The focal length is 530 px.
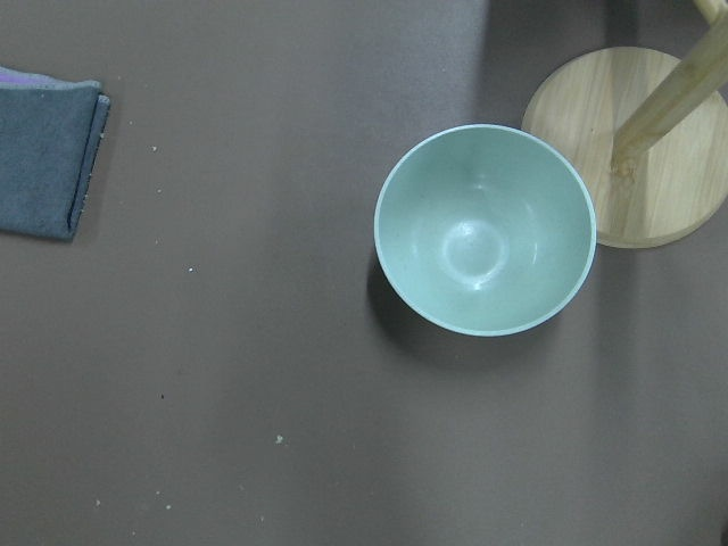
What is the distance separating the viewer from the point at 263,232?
0.39m

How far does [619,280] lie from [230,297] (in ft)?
0.90

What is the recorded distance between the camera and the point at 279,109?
0.41m

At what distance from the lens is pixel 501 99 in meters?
0.39

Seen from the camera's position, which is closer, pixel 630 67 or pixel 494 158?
pixel 494 158

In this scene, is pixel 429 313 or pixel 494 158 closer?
pixel 429 313

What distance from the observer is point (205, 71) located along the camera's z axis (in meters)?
0.41

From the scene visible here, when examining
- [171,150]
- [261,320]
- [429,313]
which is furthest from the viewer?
[171,150]

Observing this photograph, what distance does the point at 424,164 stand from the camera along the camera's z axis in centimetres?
34.4

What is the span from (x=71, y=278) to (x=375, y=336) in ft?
0.76

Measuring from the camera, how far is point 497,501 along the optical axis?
34.5 centimetres

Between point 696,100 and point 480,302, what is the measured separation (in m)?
0.17

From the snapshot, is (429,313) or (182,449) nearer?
(429,313)

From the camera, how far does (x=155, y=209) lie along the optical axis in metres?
0.40

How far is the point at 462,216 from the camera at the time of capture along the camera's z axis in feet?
1.21

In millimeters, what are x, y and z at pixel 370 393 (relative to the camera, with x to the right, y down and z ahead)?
(3, 84, 362)

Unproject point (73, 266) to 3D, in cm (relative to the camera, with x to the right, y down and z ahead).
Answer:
(-21.9, -0.3, 39.4)

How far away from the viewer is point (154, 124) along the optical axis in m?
0.41

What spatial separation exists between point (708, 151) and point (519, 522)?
28.4 cm

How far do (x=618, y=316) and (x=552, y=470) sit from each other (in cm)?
11.3

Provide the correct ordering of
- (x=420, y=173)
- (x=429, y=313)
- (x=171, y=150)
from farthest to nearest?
1. (x=171, y=150)
2. (x=420, y=173)
3. (x=429, y=313)

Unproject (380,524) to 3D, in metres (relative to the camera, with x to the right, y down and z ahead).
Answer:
(0.010, 0.167, 0.347)

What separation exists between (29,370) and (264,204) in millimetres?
209
